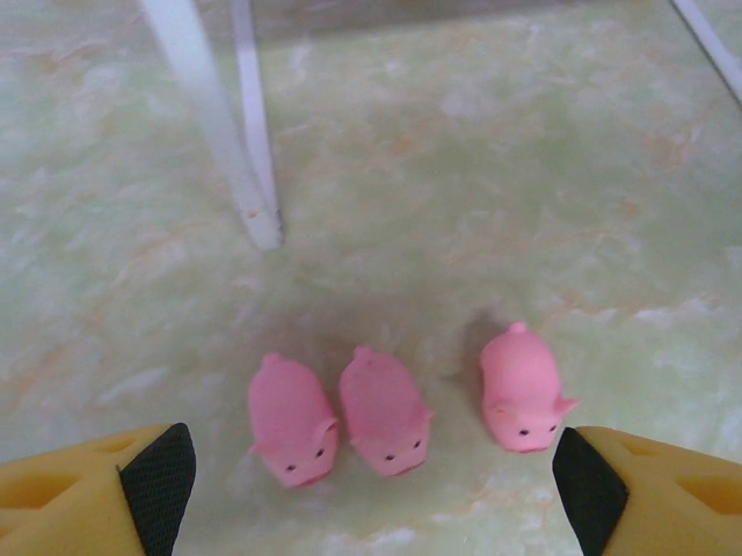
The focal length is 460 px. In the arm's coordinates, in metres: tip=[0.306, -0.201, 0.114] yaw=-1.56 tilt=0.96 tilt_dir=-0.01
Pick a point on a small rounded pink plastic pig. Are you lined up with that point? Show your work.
Small rounded pink plastic pig: pixel (524, 405)
Where the gripper would land if it went straight down: (369, 452)
Offset right in the image ≈ 0.056 m
Offset up in the image ≈ 0.016 m
Image right, in the arm's axes = (cos(yaw), sin(yaw)) = (cos(-1.56), sin(-1.56)) = (0.011, -1.000)
Image up, in the arm's axes = (-sin(yaw), cos(yaw)) = (1.000, 0.011)
Move = offset right · image right + offset up · image up = 0.056 · (0.011, -1.000) + 0.016 · (1.000, 0.011) = (0.017, -0.056) m
Goal = tip + move = (0.306, -0.201) + (0.017, -0.056) = (0.323, -0.257) m
Length of the move = √(0.017² + (-0.056)²) = 0.059 m
Lined up (within 0.02 m)? 0.059 ≥ 0.02, so no
